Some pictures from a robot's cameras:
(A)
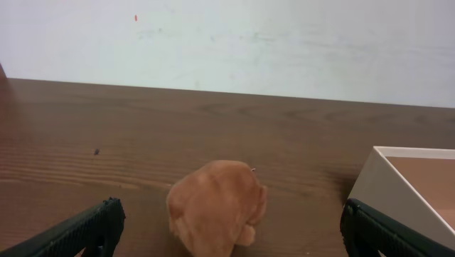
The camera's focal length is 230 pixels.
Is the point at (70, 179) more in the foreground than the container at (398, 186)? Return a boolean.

False

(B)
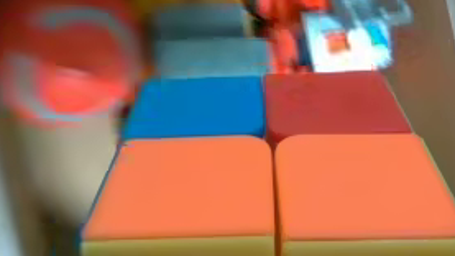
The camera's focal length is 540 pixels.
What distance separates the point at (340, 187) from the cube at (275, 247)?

About 1.2 centimeters

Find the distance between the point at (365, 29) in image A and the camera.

About 51.6 centimeters

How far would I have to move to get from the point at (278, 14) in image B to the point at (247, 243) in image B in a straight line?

About 18.7 centimeters

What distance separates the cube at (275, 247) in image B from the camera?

About 7.1 centimeters

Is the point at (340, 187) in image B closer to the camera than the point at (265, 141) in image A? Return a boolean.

True

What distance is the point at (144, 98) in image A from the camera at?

About 55.2 centimeters

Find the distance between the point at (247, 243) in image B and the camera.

About 6.7 centimeters

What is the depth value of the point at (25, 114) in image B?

About 19.3 centimeters

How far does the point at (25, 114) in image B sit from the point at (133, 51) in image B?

About 4.3 centimeters

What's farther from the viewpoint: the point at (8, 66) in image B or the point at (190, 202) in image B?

The point at (8, 66) in image B

